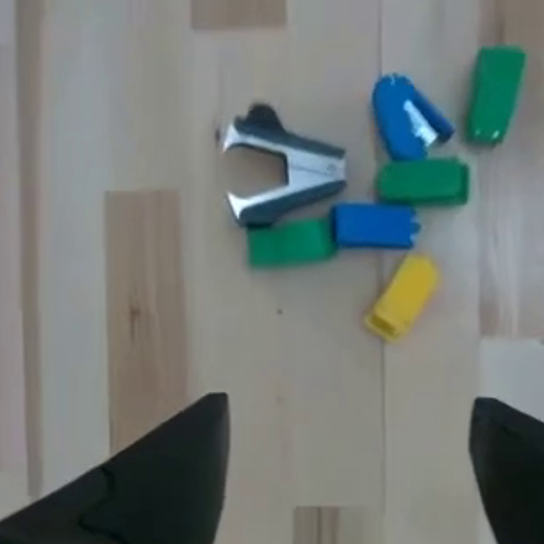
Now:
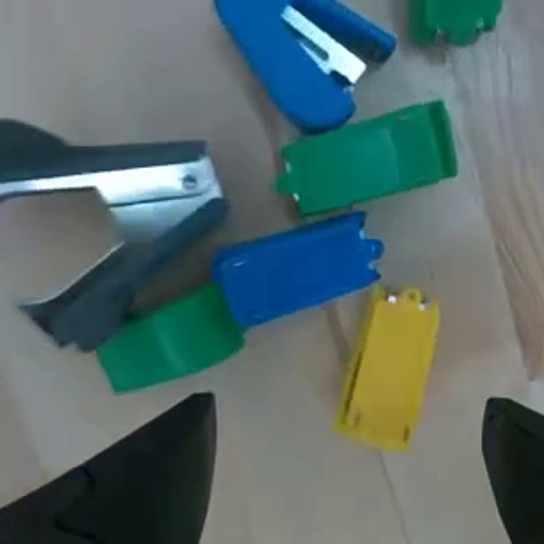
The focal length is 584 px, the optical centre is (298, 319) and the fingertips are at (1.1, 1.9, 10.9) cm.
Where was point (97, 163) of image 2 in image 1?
[292, 143]
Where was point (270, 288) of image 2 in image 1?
[358, 225]
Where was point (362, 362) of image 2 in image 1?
[388, 288]
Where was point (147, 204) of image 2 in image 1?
[306, 172]
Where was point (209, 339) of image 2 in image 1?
[317, 246]
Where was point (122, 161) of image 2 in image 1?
[304, 146]
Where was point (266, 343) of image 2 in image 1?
[342, 263]
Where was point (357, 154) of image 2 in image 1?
[420, 174]
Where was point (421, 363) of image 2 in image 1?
[420, 297]
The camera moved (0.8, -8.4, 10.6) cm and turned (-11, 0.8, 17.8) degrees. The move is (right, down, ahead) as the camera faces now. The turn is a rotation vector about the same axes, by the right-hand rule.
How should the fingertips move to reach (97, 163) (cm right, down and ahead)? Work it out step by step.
Same point in image 1: (292, 143)
Lens distortion: small
With the camera's turn undone = (292, 143) rotated by (11, -0.8, -17.8) degrees = (207, 26)
Disparity in y = 26 − 163 = -137 px
Pixels from centre = 26 − 319 = -293 px
Depth = (focal length × move down − pixels from centre × move ahead) / disparity = (584 × (-8.4) − (-293) × 10.6) / (-137) = (-4905.6 − (-3105.8)) / (-137) = -1799.8 / (-137) = 13.1 cm
Right of the camera = (x − centre x) × depth / focal length = (97 − 298) × 13.1 / 584 = -4.5 cm
Down from the camera = (y − centre y) × depth / focal length = (163 − 319) × 13.1 / 584 = -3.5 cm
Offset = (right, down, depth) − fingertips = (-4.5, -3.5, 13.1) − (1.1, 1.9, 10.9) = (-5.6, -5.4, 2.2) cm
Would the fingertips close on that exact spot? no
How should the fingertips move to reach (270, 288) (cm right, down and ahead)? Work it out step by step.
Same point in image 1: (358, 225)
Lens distortion: small
With the camera's turn undone = (358, 225) rotated by (11, -0.8, -17.8) degrees = (302, 93)
Disparity in y = 93 − 288 = -195 px
Pixels from centre = 93 − 319 = -226 px
Depth = (focal length × move down − pixels from centre × move ahead) / disparity = (584 × (-8.4) − (-226) × 10.6) / (-195) = (-4905.6 − (-2395.6)) / (-195) = -2510 / (-195) = 12.9 cm
Right of the camera = (x − centre x) × depth / focal length = (270 − 298) × 12.9 / 584 = -0.6 cm
Down from the camera = (y − centre y) × depth / focal length = (288 − 319) × 12.9 / 584 = -0.7 cm
Offset = (right, down, depth) − fingertips = (-0.6, -0.7, 12.9) − (1.1, 1.9, 10.9) = (-1.7, -2.6, 2.0) cm
Would the fingertips close on that exact spot? no
